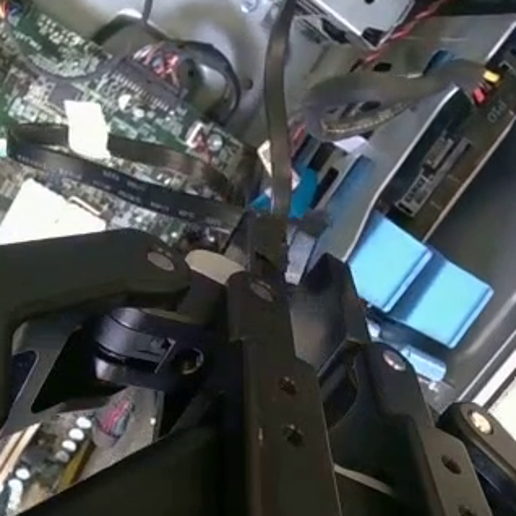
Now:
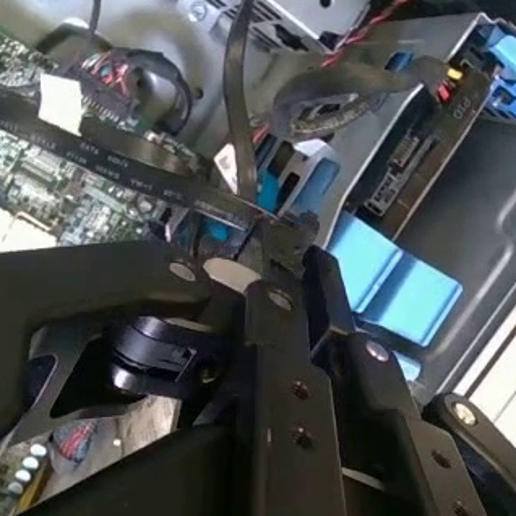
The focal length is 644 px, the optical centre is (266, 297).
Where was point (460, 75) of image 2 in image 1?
[497, 77]
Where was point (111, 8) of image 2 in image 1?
[163, 1]
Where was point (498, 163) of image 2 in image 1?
out of view
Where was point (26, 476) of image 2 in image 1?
[72, 446]
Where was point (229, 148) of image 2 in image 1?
[268, 144]
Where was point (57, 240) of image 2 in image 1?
[107, 225]
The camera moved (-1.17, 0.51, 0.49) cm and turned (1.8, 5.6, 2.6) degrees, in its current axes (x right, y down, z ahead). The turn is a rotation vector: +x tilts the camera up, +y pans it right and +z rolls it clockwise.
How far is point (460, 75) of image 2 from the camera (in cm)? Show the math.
Match in image 1: (497, 77)
Lens distortion: small
Corrected for the turn = (497, 77) rotated by (-1.8, -5.6, -2.6) degrees = (417, 97)
Disparity in x = 417 - 460 = -43 px
Pixels from centre = 417 - 266 = 151 px
Depth = (focal length × move right - pixels from centre × move ahead) / disparity = (644 × (-1.17) - 151 × 0.49) / (-43) = (-753.48 - 73.99) / (-43) = -827.47 / (-43) = 19.2 cm
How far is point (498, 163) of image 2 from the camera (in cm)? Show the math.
Match in image 1: out of view, so can't triangulate
Depth ≈ 26.8 cm
